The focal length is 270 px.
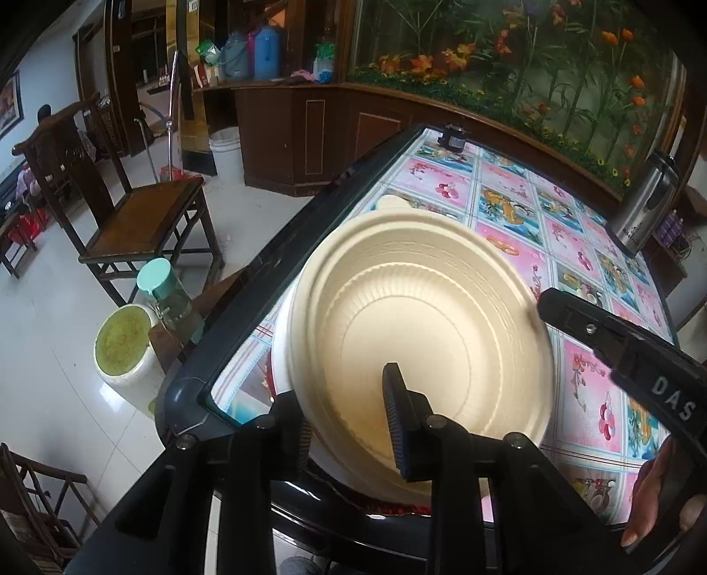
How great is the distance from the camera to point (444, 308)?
0.157m

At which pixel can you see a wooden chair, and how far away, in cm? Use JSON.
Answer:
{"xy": [133, 212], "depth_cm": 66.8}

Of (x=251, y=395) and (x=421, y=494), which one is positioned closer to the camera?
(x=421, y=494)

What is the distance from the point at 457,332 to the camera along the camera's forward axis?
154 millimetres

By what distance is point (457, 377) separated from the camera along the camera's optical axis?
144 millimetres

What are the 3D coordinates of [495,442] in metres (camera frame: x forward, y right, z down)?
(0.068, 0.046, 0.044)

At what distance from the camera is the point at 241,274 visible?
0.252 metres

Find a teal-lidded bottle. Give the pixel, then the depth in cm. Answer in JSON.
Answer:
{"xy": [164, 288], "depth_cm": 30.9}

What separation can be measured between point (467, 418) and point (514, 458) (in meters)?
0.081

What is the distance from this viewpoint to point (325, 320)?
0.127 meters

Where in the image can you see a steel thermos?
[645,208]

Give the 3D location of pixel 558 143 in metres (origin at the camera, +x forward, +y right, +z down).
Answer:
(0.860, 1.019, -0.763)

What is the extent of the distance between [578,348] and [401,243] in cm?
26.0

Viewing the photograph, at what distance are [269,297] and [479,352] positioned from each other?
0.173 m

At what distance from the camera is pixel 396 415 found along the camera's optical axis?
0.280ft

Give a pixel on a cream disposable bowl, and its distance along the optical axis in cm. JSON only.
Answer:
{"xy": [420, 319], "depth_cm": 15.3}

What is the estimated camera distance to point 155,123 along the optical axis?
2267 millimetres

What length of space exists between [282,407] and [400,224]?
10.8 cm

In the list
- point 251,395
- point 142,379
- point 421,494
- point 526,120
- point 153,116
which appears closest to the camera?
point 421,494

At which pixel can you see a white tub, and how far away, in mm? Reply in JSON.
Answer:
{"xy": [128, 350], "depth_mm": 526}

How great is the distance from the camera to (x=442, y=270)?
157 mm

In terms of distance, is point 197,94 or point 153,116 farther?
point 153,116
